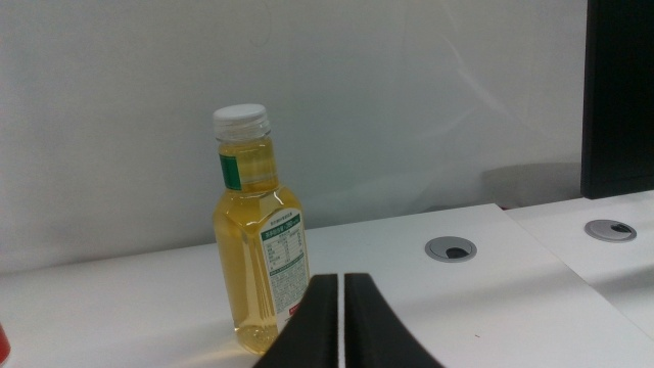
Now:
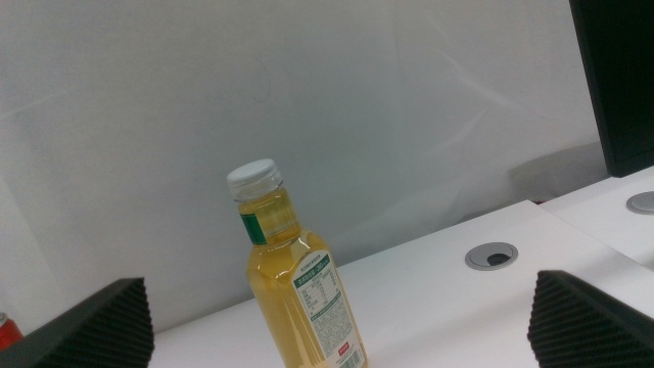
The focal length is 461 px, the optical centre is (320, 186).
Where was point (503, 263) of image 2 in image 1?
[460, 258]
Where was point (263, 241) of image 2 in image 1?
[237, 187]
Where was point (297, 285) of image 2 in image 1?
[264, 238]
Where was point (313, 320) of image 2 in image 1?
[271, 275]
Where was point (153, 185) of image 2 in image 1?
[127, 108]
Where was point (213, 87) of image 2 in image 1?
[211, 19]
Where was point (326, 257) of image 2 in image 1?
[297, 216]
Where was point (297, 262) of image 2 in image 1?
[268, 215]
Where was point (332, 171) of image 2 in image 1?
[314, 134]
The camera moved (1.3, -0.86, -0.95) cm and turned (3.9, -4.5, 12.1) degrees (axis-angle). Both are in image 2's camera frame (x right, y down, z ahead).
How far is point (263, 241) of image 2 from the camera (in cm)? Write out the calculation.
Same point in image 1: (237, 187)
Lens distortion: small
Corrected for the turn = (237, 187) rotated by (-3.9, 4.5, -12.1) degrees = (279, 232)
Disparity in x = 279 − 263 = 16 px
Pixels from centre = 279 − 320 = -41 px
Depth = (focal length × move right − pixels from centre × move ahead) ÷ disparity = (461 × 1.3 − (-41) × (-0.95)) ÷ 16 = (599.3 − 38.95) ÷ 16 = 560.35 ÷ 16 = 35.0 cm
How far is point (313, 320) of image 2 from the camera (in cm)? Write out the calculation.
Same point in image 1: (271, 275)
Lens distortion: small
Corrected for the turn = (271, 275) rotated by (-3.9, 4.5, -12.1) degrees = (330, 312)
Disparity in x = 330 − 313 = 17 px
Pixels from centre = 330 − 320 = 10 px
Depth = (focal length × move right − pixels from centre × move ahead) ÷ disparity = (461 × 1.3 − 10 × (-0.95)) ÷ 17 = (599.3 − (-9.5)) ÷ 17 = 608.8 ÷ 17 = 35.8 cm
